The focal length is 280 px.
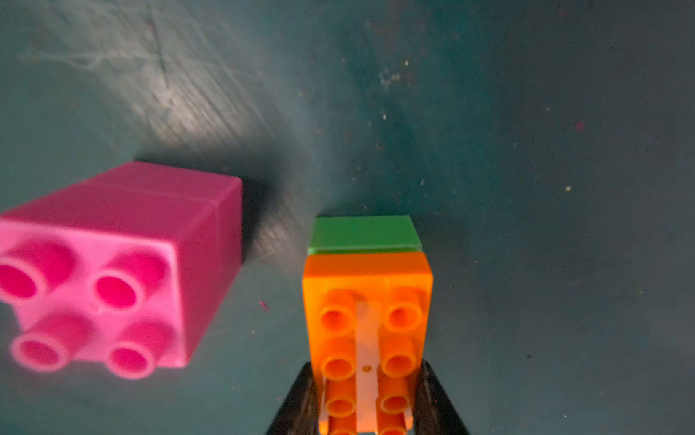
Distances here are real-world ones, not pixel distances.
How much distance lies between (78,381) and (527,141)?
195mm

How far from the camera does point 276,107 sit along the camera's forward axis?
84 millimetres

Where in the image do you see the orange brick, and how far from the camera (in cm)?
(366, 320), 7.6 cm

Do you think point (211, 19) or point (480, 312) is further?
point (480, 312)

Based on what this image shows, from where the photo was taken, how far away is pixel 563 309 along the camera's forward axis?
122mm

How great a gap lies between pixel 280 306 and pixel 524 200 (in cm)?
9.8

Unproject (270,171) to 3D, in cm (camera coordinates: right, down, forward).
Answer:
(-2.4, -1.3, 9.1)

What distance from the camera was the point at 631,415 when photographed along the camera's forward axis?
0.156 metres

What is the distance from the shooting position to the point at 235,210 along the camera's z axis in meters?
0.088

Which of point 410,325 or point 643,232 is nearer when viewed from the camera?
point 410,325

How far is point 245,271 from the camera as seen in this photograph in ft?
0.342

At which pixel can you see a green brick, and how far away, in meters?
(364,233), 0.086 meters

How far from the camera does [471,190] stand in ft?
0.320

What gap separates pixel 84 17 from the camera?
0.243 ft

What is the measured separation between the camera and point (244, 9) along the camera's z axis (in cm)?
7.5

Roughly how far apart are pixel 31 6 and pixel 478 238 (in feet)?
0.469

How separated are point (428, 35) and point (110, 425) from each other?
0.646 feet

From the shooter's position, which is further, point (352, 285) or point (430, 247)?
point (430, 247)

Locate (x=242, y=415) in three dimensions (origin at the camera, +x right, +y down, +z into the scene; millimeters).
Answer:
(-50, 87, 134)
